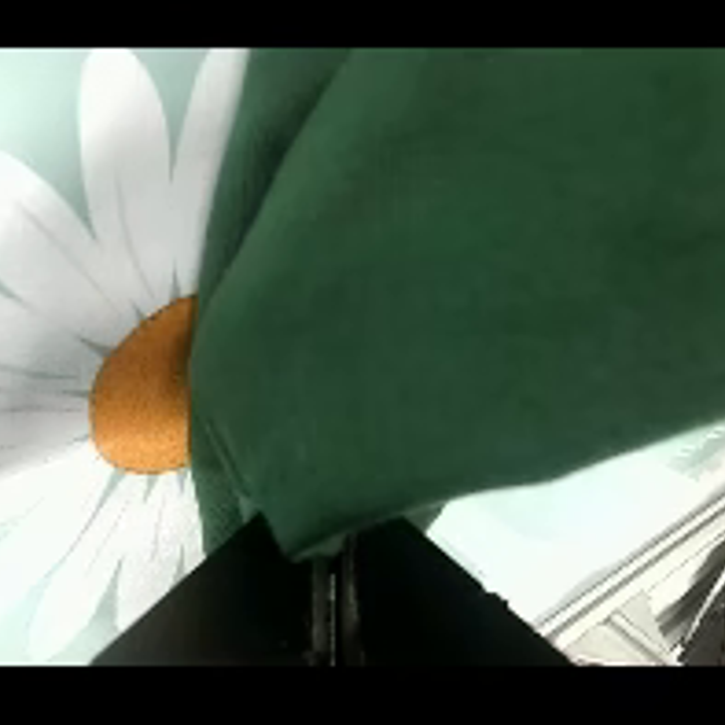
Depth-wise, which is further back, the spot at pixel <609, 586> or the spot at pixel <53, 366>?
The spot at pixel <609, 586>, it's more distant.
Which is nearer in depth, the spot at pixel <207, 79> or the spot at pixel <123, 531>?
The spot at pixel <207, 79>.
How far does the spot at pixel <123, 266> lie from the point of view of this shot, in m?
About 0.134 m.
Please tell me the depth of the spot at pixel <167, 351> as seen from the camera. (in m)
The depth is 0.148 m.
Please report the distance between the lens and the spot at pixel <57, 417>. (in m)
The depth is 0.139 m.
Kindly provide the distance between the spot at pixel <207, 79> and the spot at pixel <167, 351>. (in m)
It's about 0.045 m.
